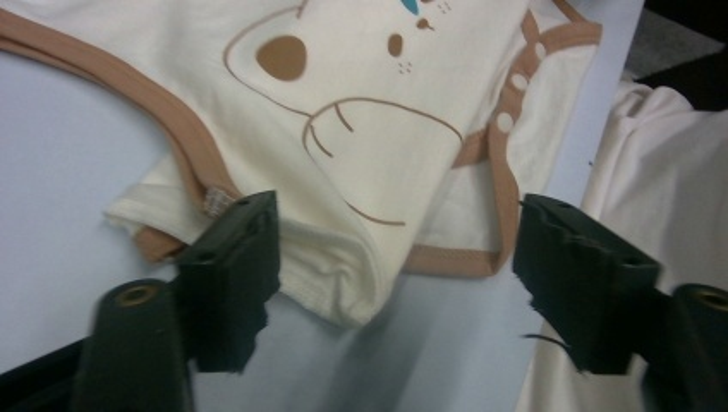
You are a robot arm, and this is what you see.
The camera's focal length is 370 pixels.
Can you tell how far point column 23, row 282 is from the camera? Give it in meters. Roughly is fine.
approx. 0.11 meters

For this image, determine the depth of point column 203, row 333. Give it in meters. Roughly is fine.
approx. 0.07 meters

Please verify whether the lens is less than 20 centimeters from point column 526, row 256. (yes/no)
yes

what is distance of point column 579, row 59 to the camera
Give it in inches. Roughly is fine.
approx. 8 inches

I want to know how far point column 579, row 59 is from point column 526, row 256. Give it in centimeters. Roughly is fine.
approx. 15 centimeters

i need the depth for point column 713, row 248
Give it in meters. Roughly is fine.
approx. 0.15 meters

